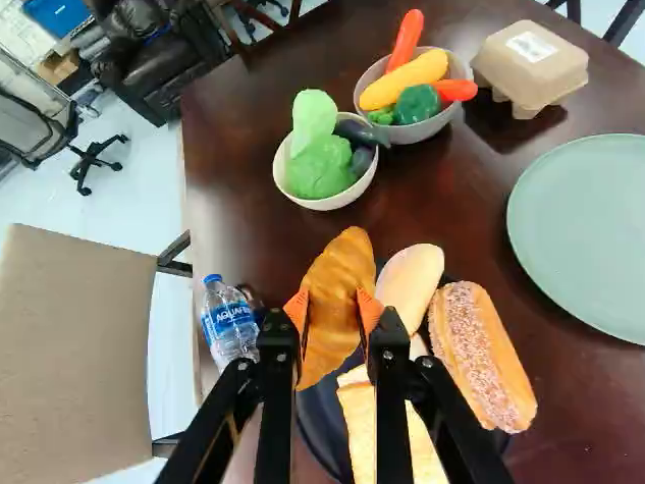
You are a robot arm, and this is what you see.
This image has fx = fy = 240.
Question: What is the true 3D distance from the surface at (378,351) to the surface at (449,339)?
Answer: about 14.2 cm

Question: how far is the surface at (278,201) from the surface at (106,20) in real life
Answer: about 269.3 cm

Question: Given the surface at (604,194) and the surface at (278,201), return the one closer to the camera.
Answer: the surface at (604,194)

